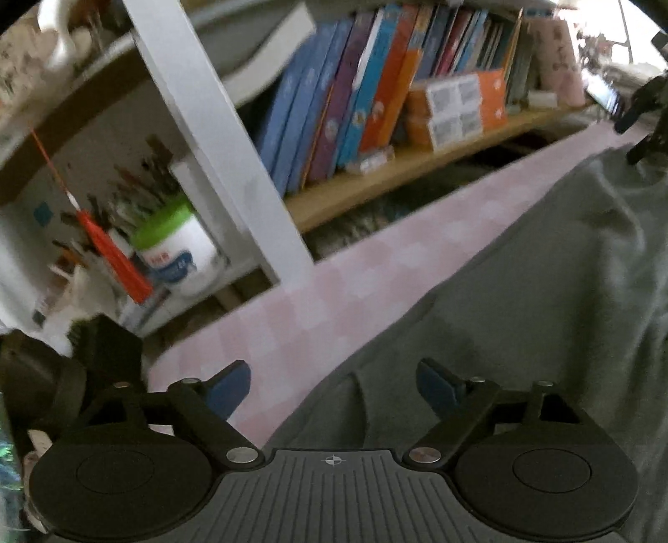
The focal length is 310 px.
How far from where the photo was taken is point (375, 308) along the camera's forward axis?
243 millimetres

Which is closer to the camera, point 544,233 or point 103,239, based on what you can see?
point 544,233

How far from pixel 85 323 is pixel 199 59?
0.994 ft

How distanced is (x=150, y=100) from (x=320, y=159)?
32.6cm

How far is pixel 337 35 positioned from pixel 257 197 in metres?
0.23

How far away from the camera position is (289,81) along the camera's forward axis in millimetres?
290

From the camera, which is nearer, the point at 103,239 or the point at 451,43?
the point at 103,239

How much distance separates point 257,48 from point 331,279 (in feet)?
0.78

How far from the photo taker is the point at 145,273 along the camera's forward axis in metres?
0.32

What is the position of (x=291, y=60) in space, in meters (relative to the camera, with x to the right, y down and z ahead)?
(-0.049, -0.255, 0.279)

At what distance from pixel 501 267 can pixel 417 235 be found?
100mm

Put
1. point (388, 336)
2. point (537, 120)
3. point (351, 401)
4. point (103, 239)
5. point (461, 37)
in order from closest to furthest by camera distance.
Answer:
point (351, 401), point (388, 336), point (103, 239), point (461, 37), point (537, 120)

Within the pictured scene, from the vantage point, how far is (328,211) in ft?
1.04

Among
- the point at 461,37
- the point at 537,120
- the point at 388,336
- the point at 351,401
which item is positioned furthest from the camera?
the point at 537,120

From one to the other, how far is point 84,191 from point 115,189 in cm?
12.3

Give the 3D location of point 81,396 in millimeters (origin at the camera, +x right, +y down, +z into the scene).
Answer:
(-227, 96, 198)

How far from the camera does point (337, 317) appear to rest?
0.25m

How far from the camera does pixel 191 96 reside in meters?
0.19

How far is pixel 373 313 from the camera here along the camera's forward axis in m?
0.24

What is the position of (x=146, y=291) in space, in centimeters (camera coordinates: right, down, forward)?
(-19.7, 0.3, 28.4)

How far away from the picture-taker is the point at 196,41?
0.550 ft

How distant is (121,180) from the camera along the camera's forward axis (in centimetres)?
36.4

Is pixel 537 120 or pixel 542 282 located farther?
pixel 537 120
